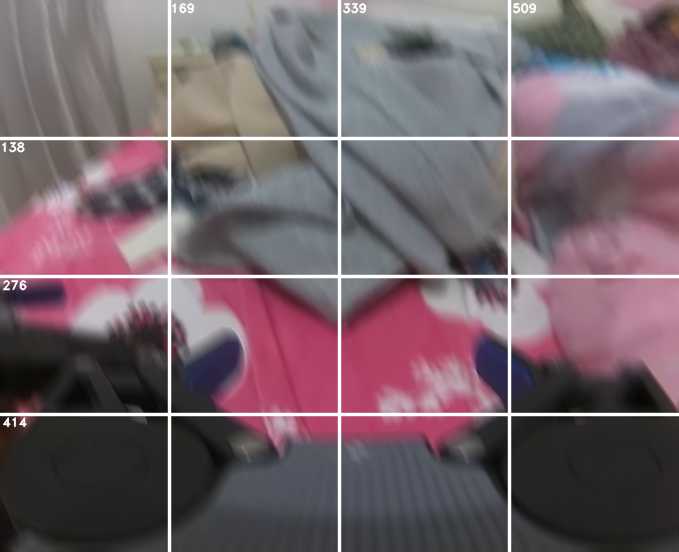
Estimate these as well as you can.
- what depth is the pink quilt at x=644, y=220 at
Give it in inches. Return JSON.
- {"value_in": 10.4}
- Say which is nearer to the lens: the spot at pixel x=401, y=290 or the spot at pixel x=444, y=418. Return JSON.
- {"value": "spot at pixel x=444, y=418"}
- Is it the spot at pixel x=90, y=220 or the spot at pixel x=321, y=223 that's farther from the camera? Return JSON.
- {"value": "spot at pixel x=90, y=220"}
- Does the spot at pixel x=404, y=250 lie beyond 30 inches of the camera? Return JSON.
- {"value": false}
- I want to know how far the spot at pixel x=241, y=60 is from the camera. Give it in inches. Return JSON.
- {"value_in": 15.2}
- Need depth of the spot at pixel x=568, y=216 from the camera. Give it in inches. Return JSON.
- {"value_in": 14.5}
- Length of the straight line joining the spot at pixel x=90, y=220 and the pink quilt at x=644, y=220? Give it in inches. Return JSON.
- {"value_in": 29.8}
